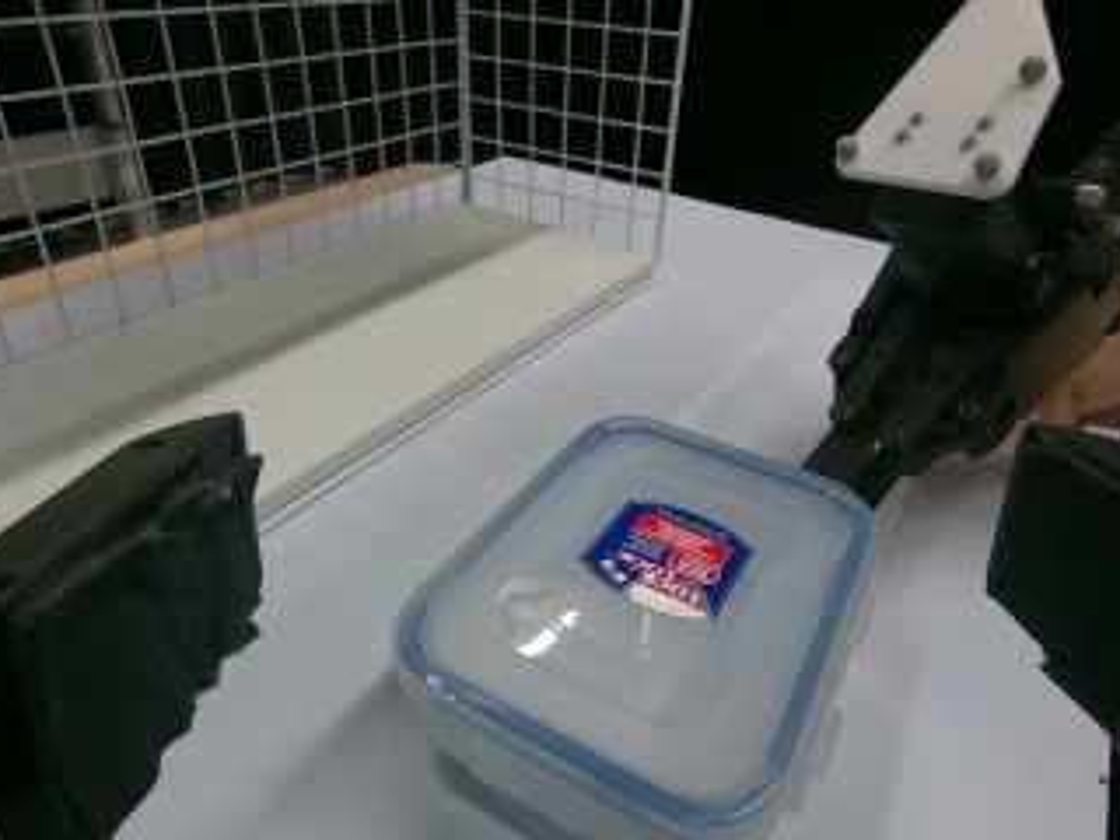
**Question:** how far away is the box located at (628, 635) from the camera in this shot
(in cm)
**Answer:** 17.5 cm

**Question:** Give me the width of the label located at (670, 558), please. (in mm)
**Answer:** 36 mm

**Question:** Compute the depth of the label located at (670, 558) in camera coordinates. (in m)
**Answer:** 0.196 m

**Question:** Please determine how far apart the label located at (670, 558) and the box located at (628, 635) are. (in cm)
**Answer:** 2.8 cm

